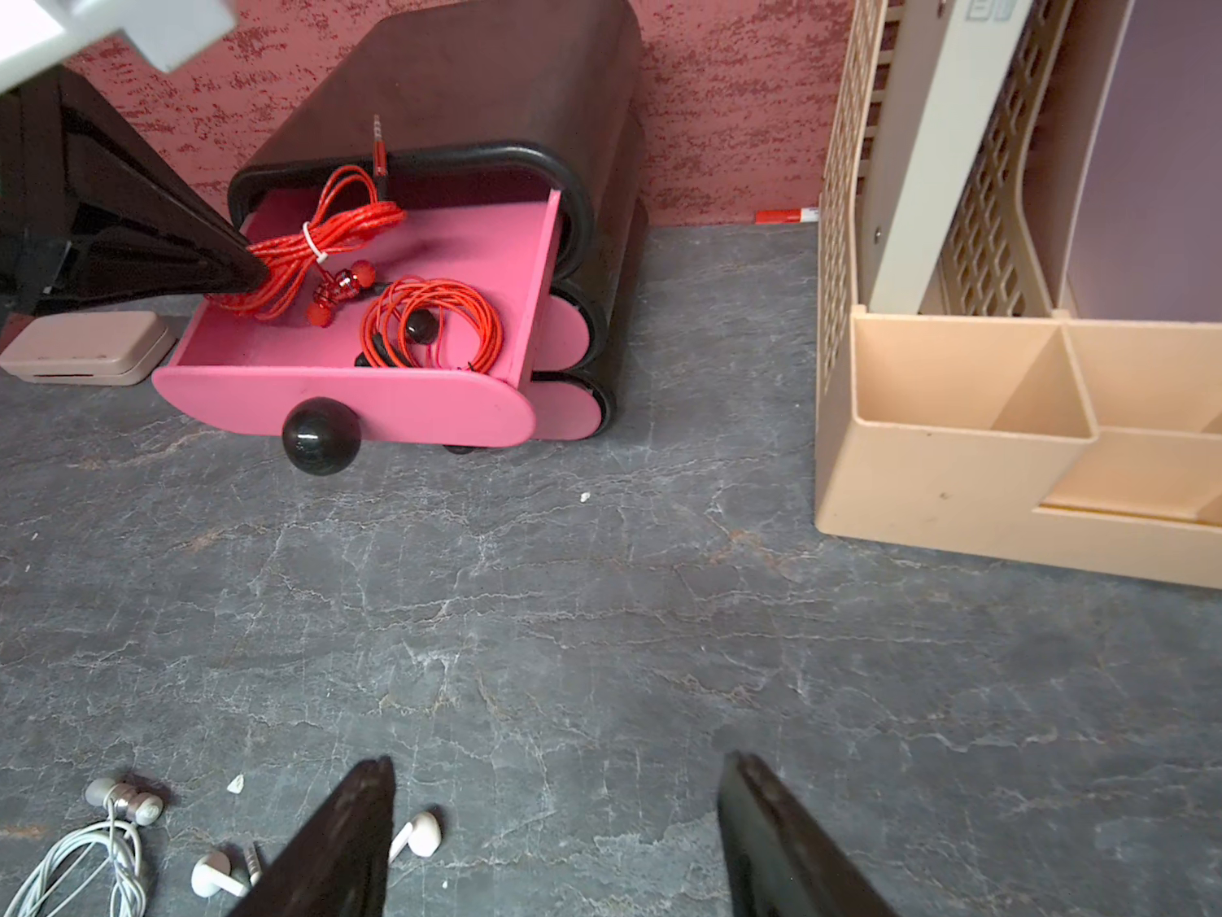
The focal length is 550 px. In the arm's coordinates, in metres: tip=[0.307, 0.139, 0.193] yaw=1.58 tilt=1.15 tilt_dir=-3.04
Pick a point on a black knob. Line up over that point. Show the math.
Black knob: pixel (323, 435)
Where the gripper would land: (635, 887)
Error right in the image ≈ -0.100 m
Error up in the image ≈ 0.128 m
Image right, in the arm's axes = (cos(yaw), sin(yaw)) = (cos(1.58), sin(1.58)) = (-0.009, 1.000)
Image up, in the arm's axes = (-sin(yaw), cos(yaw)) = (-1.000, -0.009)
Move = error right × image right + error up × image up = -0.100 × (-0.009, 1.000) + 0.128 × (-1.000, -0.009) = (-0.127, -0.101) m
Goal = tip + move = (0.307, 0.139) + (-0.127, -0.101) = (0.180, 0.038) m
Length of the move = √((-0.127)² + (-0.101)²) = 0.162 m
Already lined up (within 0.02 m)? 0.162 ≥ 0.02, so no
